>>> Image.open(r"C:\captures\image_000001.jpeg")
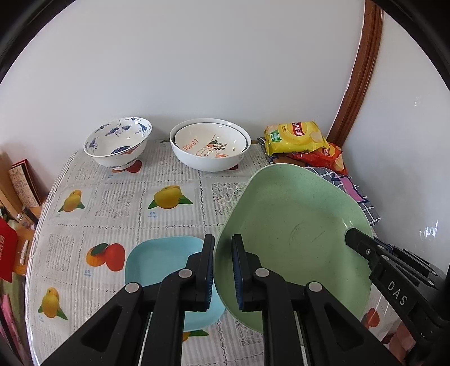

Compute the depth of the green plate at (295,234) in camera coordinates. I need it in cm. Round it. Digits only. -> 15
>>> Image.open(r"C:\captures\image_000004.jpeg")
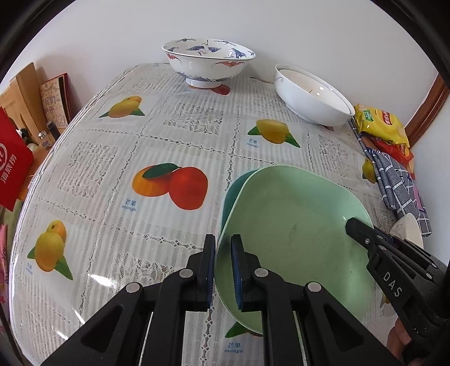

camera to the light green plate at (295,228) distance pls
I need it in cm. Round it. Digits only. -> 15
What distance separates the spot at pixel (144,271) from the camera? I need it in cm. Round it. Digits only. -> 13
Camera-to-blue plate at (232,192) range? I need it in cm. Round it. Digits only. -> 15
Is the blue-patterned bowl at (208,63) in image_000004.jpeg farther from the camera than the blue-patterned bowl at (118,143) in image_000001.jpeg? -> No.
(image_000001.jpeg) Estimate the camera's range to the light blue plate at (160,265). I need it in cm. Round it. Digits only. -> 24
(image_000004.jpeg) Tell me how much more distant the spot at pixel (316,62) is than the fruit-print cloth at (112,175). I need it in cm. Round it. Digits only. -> 13
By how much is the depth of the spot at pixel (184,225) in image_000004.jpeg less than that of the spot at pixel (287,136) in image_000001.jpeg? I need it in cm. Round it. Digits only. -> 28
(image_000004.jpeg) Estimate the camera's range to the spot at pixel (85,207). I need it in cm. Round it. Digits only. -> 15
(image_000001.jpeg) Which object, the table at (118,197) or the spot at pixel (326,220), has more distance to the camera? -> table at (118,197)
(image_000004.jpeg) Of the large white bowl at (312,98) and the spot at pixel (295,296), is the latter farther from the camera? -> No.
